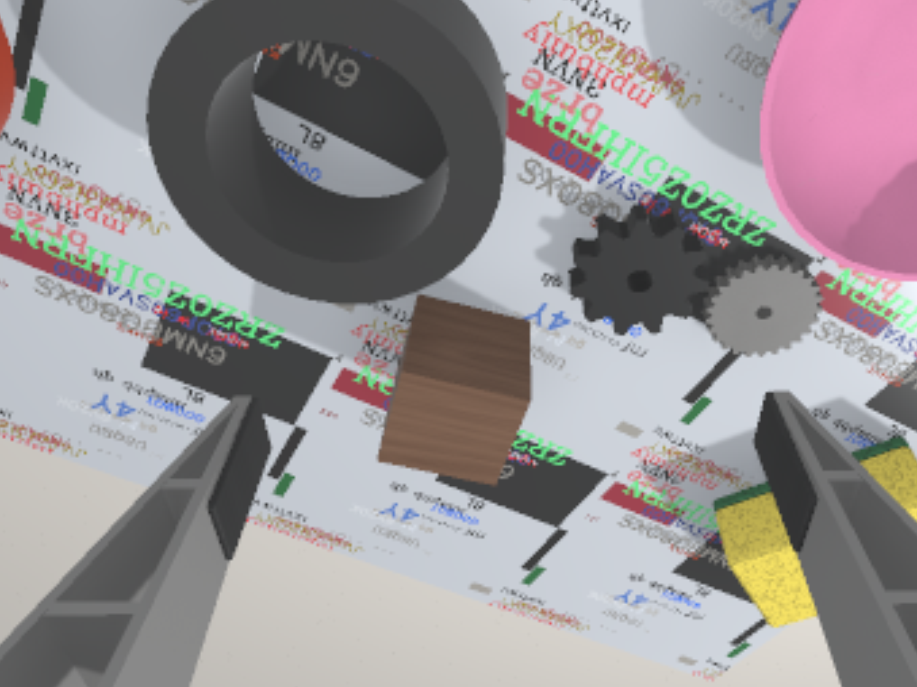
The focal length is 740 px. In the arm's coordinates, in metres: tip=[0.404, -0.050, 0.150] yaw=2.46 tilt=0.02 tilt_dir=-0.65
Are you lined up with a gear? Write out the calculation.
Gear: pixel (639, 290)
Where the gripper would land: (518, 123)
Error right in the picture ≈ 0.050 m
Error up in the picture ≈ -0.068 m
Picture right, in the arm's axes = (cos(yaw), sin(yaw)) = (cos(2.46), sin(2.46)) = (-0.777, 0.630)
Picture up, in the arm's axes = (-sin(yaw), cos(yaw)) = (-0.630, -0.777)
Move = error right × picture right + error up × picture up = 0.050 × (-0.777, 0.630) + (-0.068) × (-0.630, -0.777) = (0.004, 0.084) m
Goal = tip + move = (0.404, -0.050) + (0.004, 0.084) = (0.408, 0.034) m
Distance to move = √(0.004² + 0.084²) = 0.084 m
Lined up (within 0.02 m)? 0.084 ≥ 0.02, so no
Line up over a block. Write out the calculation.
Block: pixel (458, 390)
Where the gripper would land: (518, 123)
Error right in the picture ≈ -0.023 m
Error up in the picture ≈ -0.087 m
Picture right, in the arm's axes = (cos(yaw), sin(yaw)) = (cos(2.46), sin(2.46)) = (-0.777, 0.630)
Picture up, in the arm's axes = (-sin(yaw), cos(yaw)) = (-0.630, -0.777)
Move = error right × picture right + error up × picture up = -0.023 × (-0.777, 0.630) + (-0.087) × (-0.630, -0.777) = (0.073, 0.053) m
Goal = tip + move = (0.404, -0.050) + (0.073, 0.053) = (0.477, 0.003) m
Distance to move = √(0.073² + 0.053²) = 0.090 m
Lined up before the move (within 0.02 m)? 0.090 ≥ 0.02, so no
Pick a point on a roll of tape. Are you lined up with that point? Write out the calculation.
Roll of tape: pixel (271, 196)
Where the gripper would land: (518, 123)
Error right in the picture ≈ -0.089 m
Error up in the picture ≈ -0.017 m
Picture right, in the arm's axes = (cos(yaw), sin(yaw)) = (cos(2.46), sin(2.46)) = (-0.777, 0.630)
Picture up, in the arm's axes = (-sin(yaw), cos(yaw)) = (-0.630, -0.777)
Move = error right × picture right + error up × picture up = -0.089 × (-0.777, 0.630) + (-0.017) × (-0.630, -0.777) = (0.080, -0.043) m
Goal = tip + move = (0.404, -0.050) + (0.080, -0.043) = (0.484, -0.093) m
Distance to move = √(0.080² + (-0.043)²) = 0.091 m
Lined up (within 0.02 m)? 0.091 ≥ 0.02, so no
